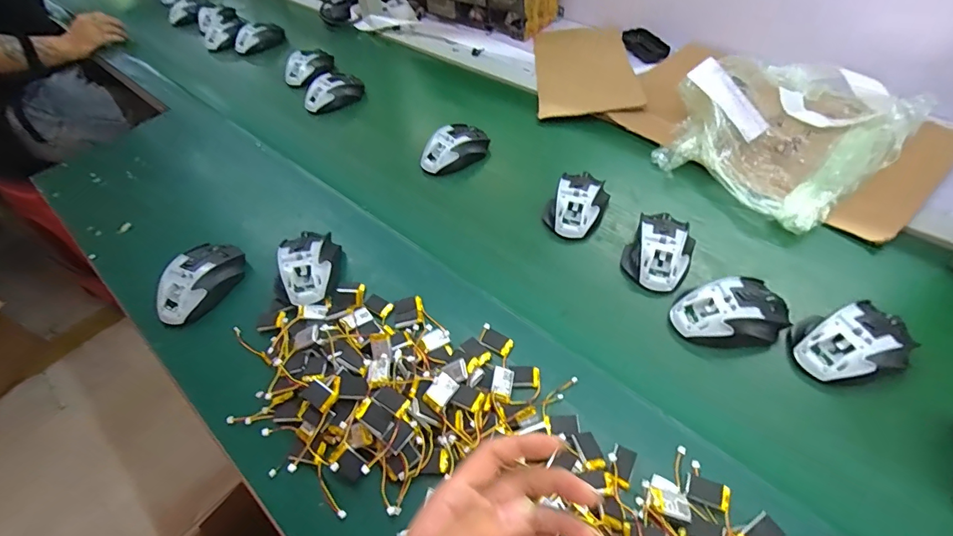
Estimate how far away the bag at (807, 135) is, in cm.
63.3
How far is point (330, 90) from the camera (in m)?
0.797
